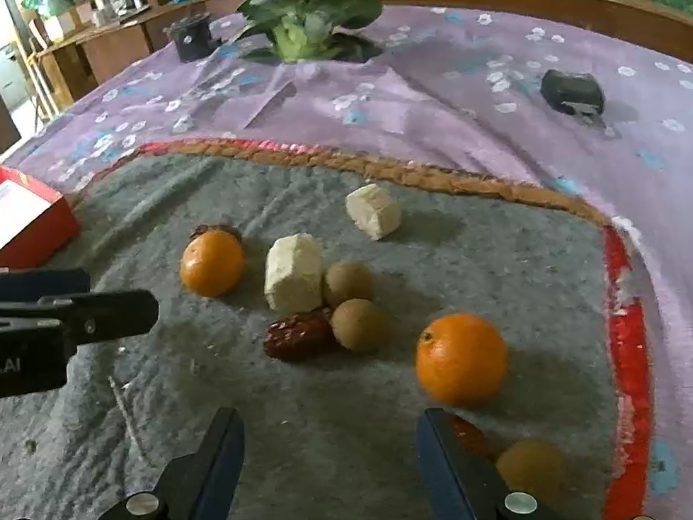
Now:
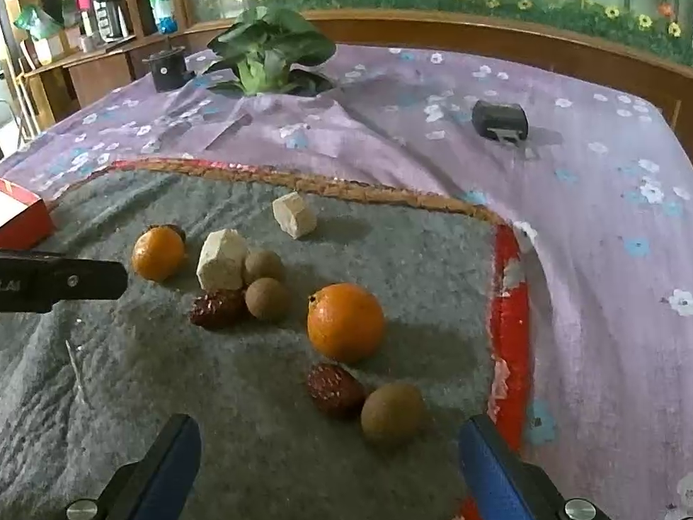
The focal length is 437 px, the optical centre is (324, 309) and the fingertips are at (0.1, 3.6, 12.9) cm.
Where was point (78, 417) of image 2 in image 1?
[137, 477]
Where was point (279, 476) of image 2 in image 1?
out of view
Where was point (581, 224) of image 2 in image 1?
[677, 219]
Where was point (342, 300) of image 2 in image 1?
[463, 337]
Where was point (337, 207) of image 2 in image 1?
[419, 198]
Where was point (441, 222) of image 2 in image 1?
[543, 220]
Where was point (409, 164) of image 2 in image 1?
[492, 145]
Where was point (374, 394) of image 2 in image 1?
[508, 455]
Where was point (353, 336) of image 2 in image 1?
[475, 379]
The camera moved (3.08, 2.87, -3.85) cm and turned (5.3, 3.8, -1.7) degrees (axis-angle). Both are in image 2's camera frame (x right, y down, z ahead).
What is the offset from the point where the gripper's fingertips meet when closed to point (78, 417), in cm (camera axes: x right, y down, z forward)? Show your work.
In image 1: (137, 477)
Lens distortion: significant, but it mostly cancels in the depth
Without the rotation = (137, 477) rotated by (-5.3, -3.8, 1.7) degrees = (87, 525)
Disparity in y = 525 - 417 = 108 px
Pixels from centre = 525 - 309 = 216 px
Depth = (focal length · move down - pixels from centre · move ahead) / disparity = (437 · 2.87 - 216 · (-3.85)) / 108 = (1254.19 - (-831.6)) / 108 = 2085.79 / 108 = 19.3 cm
Right of the camera ≈ -12.5 cm
Down from the camera ≈ 5.5 cm
Offset = (right, down, depth) - fingertips = (-12.5, 5.5, 19.3) - (0.1, 3.6, 12.9) = (-12.6, 1.9, 6.4) cm
Would the fingertips close on that exact spot? no
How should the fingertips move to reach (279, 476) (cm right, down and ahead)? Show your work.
In image 1: out of view, so can't triangulate
Depth by eye ≈ 16.3 cm
Right of the camera ≈ -1.7 cm
Down from the camera ≈ 6.6 cm
Offset = (right, down, depth) - fingertips = (-1.7, 6.6, 16.3) - (0.1, 3.6, 12.9) = (-1.8, 3.0, 3.4) cm
Would the fingertips close on that exact spot? no
